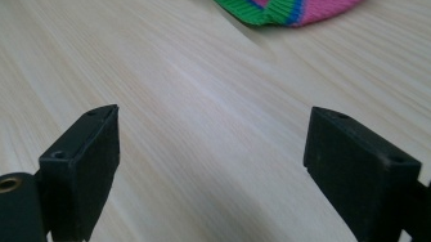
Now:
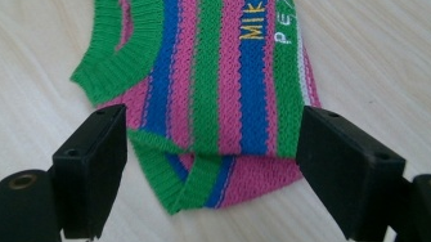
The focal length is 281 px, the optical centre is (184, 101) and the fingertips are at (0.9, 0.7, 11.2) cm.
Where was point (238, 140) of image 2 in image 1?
out of view
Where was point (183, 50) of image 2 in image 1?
out of view
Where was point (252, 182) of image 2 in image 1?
[324, 4]
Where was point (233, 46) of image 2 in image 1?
out of view
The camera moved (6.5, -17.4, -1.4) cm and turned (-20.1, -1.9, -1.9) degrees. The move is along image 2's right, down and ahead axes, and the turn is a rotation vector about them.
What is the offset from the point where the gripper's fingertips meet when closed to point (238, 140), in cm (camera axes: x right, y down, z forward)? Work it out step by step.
Match in image 1: out of view, so can't triangulate
Estimated depth ≈ 16.5 cm
Right of the camera = (x - centre x) × depth / focal length = (238 - 184) × 16.5 / 281 = 3.2 cm
Down from the camera = (y - centre y) × depth / focal length = (140 - 101) × 16.5 / 281 = 2.3 cm
From the fingertips = (right, down, depth) - fingertips = (3.2, 2.3, 16.5) - (0.9, 0.7, 11.2) = (2.3, 1.6, 5.3) cm
Between the fingers? no
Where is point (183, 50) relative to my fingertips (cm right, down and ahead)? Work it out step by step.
Match in image 1: out of view, so can't triangulate
Estimated depth ≈ 18.1 cm
Right of the camera = (x - centre x) × depth / focal length = (183 - 184) × 18.1 / 281 = -0.1 cm
Down from the camera = (y - centre y) × depth / focal length = (50 - 101) × 18.1 / 281 = -3.3 cm
From the fingertips = (right, down, depth) - fingertips = (-0.1, -3.3, 18.1) - (0.9, 0.7, 11.2) = (-1.0, -4.0, 6.9) cm
Between the fingers? no
